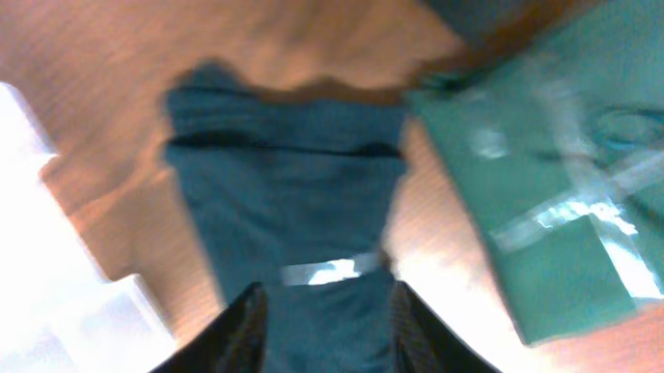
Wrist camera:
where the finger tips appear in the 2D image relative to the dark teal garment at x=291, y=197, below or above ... below
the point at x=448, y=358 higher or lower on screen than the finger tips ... lower
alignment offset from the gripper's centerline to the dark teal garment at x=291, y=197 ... left 2.6 cm, down 3.1 cm
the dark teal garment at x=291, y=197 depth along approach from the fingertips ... 13.1 cm
